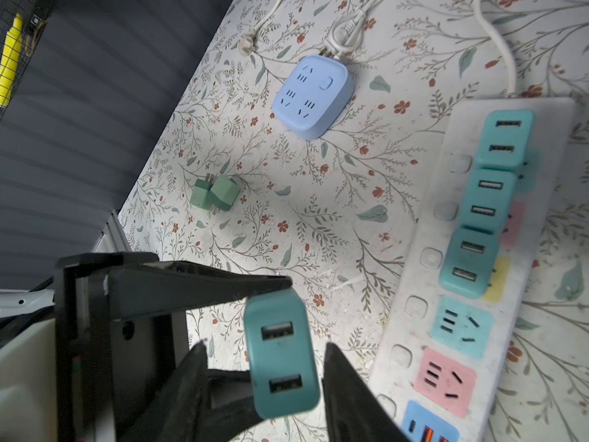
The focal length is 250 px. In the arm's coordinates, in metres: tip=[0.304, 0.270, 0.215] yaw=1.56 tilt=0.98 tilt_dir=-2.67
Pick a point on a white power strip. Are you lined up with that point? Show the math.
White power strip: at (406, 347)
Where the gripper would land if lowered straight down: (263, 356)
Error right in the image ≈ 0.029 m
Error up in the image ≈ -0.011 m, ignoring height (the point only appears above the landing spot because of the viewpoint)
Image right, in the arm's axes = (cos(yaw), sin(yaw)) = (cos(1.56), sin(1.56)) = (0.011, 1.000)
Image up, in the arm's axes = (-sin(yaw), cos(yaw)) = (-1.000, 0.011)
Move = error right × image right + error up × image up = 0.029 × (0.011, 1.000) + (-0.011) × (-1.000, 0.011) = (0.011, 0.029) m
Goal = tip + move = (0.304, 0.270) + (0.011, 0.029) = (0.315, 0.299) m
Distance to move = √(0.011² + 0.029²) = 0.031 m
Lined up (within 0.02 m)? 0.031 ≥ 0.02, so no
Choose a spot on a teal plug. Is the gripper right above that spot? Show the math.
Teal plug: at (279, 343)
Where the gripper would land if lowered straight down: (263, 356)
Error right in the image ≈ 0.005 m
Error up in the image ≈ 0.004 m
Image right, in the arm's axes = (cos(yaw), sin(yaw)) = (cos(1.56), sin(1.56)) = (0.011, 1.000)
Image up, in the arm's axes = (-sin(yaw), cos(yaw)) = (-1.000, 0.011)
Move = error right × image right + error up × image up = 0.005 × (0.011, 1.000) + 0.004 × (-1.000, 0.011) = (-0.004, 0.005) m
Goal = tip + move = (0.304, 0.270) + (-0.004, 0.005) = (0.300, 0.275) m
Distance to move = √((-0.004)² + 0.005²) = 0.006 m
Lined up (within 0.02 m)? 0.006 < 0.02, so yes
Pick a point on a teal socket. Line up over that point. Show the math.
Teal socket: at (473, 249)
Where the gripper would land if lowered straight down: (263, 356)
Error right in the image ≈ 0.085 m
Error up in the image ≈ 0.053 m
Image right, in the arm's axes = (cos(yaw), sin(yaw)) = (cos(1.56), sin(1.56)) = (0.011, 1.000)
Image up, in the arm's axes = (-sin(yaw), cos(yaw)) = (-1.000, 0.011)
Move = error right × image right + error up × image up = 0.085 × (0.011, 1.000) + 0.053 × (-1.000, 0.011) = (-0.052, 0.086) m
Goal = tip + move = (0.304, 0.270) + (-0.052, 0.086) = (0.252, 0.356) m
Distance to move = √((-0.052)² + 0.086²) = 0.100 m
Lined up before moving (within 0.02 m)? 0.100 ≥ 0.02, so no
